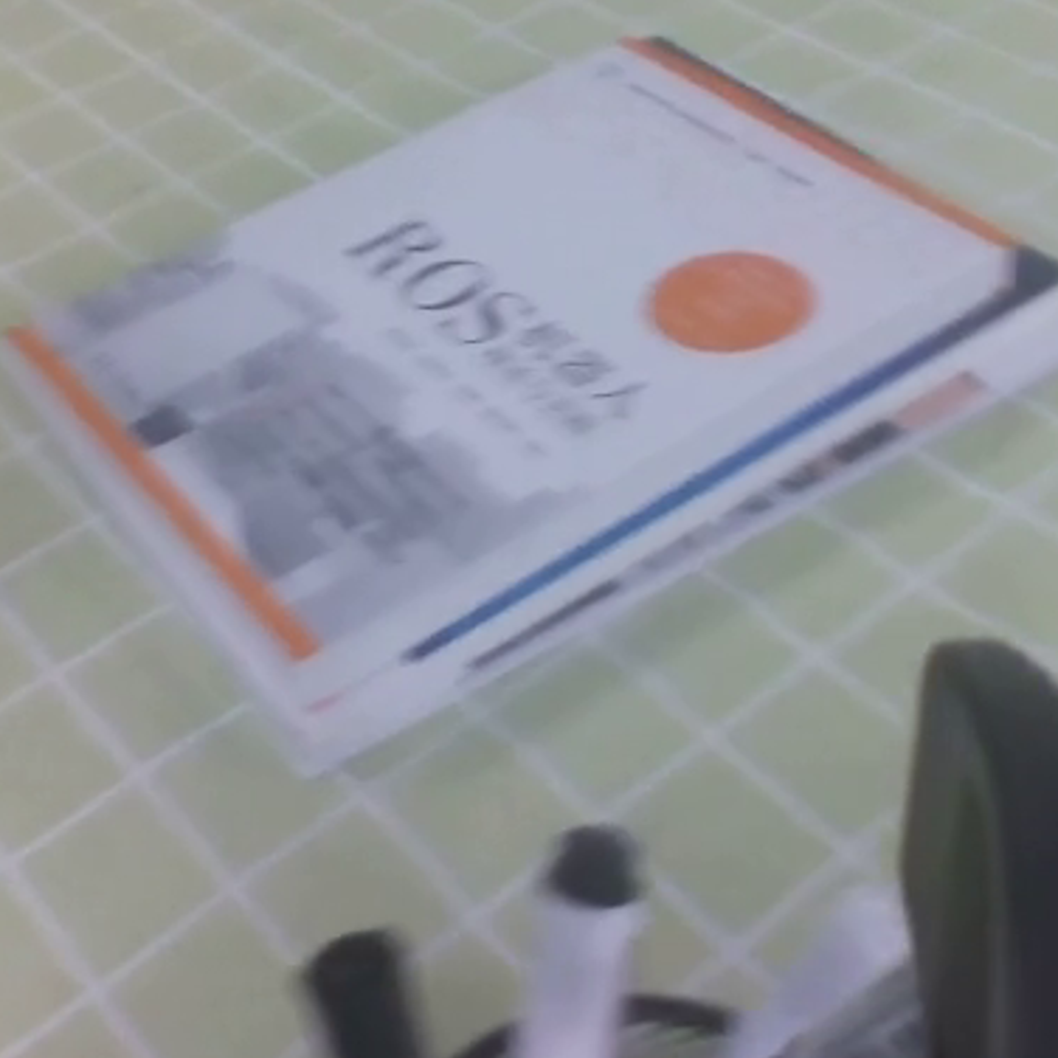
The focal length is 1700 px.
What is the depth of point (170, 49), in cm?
74.6
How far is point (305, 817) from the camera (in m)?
0.439
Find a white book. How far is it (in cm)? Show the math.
Location: (448, 384)
Endpoints: (144, 544), (906, 180)
Size in the image = √((906 − 144)² + (544 − 180)²) = 844 px
Real size ≈ 27.1 cm
Depth = focal length × real size / size in the image = 1700 × 27.1 / 844 = 54.6 cm
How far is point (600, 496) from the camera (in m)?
0.468
